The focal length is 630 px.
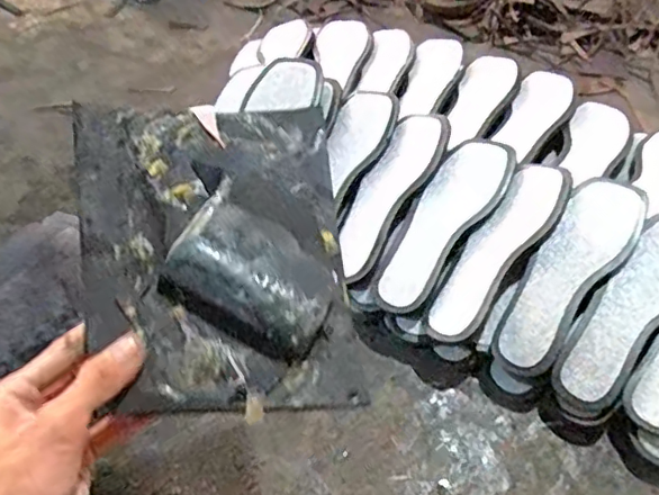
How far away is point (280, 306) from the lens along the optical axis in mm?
390

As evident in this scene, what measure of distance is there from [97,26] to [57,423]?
0.984 m

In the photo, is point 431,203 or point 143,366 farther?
point 431,203

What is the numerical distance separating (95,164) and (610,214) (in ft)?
1.724

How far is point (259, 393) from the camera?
38.6cm

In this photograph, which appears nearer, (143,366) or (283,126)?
(143,366)

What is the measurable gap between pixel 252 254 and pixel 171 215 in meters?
0.059

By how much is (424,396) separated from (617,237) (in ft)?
0.863

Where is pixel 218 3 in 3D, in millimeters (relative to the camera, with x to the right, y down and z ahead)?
(-197, -432, 1125)

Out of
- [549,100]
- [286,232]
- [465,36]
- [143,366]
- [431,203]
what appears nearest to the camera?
[143,366]

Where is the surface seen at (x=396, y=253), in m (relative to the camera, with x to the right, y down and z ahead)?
(0.074, 0.007, 0.700)

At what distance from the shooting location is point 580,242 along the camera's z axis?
0.668 metres

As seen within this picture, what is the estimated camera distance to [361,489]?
615 millimetres

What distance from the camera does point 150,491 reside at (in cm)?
62.0

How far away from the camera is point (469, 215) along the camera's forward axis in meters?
0.708

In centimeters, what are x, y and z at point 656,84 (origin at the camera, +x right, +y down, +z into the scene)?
(49.7, -24.7, 96.5)

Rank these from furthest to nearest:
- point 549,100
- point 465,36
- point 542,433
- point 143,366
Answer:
point 465,36
point 549,100
point 542,433
point 143,366

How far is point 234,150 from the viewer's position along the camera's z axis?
44.1cm

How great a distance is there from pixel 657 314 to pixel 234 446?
449mm

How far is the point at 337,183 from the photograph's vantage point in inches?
29.54

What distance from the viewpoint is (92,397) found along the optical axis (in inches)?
13.37

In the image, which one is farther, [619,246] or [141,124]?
[619,246]

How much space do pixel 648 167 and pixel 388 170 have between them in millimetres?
315
